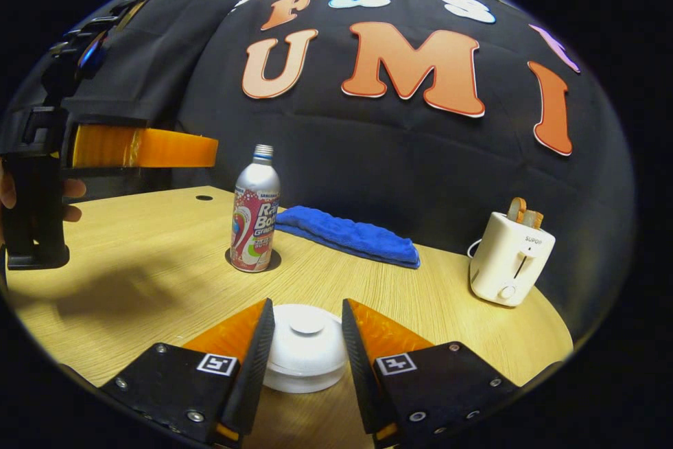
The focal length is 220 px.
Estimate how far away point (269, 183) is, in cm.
27.5
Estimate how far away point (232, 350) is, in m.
0.08
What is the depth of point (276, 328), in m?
0.13
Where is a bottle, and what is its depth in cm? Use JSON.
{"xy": [256, 189], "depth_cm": 27.0}
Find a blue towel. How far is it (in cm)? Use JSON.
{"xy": [366, 241], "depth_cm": 46.1}
